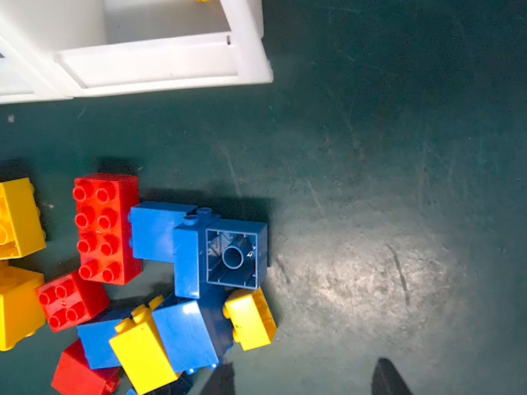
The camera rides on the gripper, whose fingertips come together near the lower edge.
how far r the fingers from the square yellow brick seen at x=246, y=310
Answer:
13.1 centimetres
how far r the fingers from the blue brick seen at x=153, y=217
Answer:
15.9 centimetres
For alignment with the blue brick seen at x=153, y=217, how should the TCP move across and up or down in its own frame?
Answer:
left by 8.6 centimetres, down by 3.2 centimetres
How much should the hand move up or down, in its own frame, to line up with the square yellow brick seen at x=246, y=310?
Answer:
down by 7.8 centimetres
